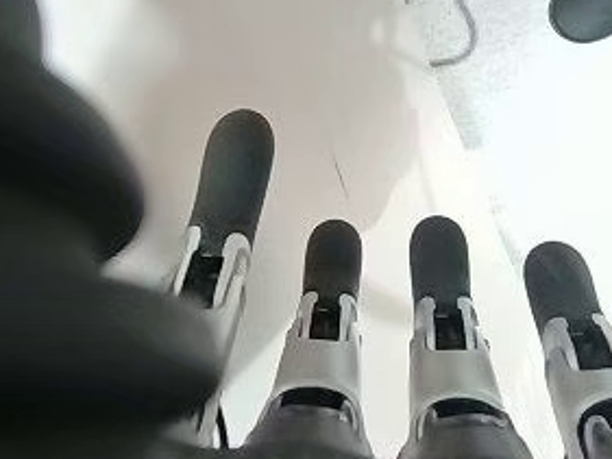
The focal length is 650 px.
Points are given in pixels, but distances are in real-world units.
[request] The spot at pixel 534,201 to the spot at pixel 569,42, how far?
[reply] 14.4 centimetres
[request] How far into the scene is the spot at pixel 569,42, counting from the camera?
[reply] 57.6 centimetres
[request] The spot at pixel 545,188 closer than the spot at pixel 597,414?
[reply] no
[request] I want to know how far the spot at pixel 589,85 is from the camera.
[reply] 57.9 centimetres
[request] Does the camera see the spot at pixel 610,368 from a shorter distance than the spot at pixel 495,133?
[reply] yes
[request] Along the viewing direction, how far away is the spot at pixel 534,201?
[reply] 61.4 centimetres
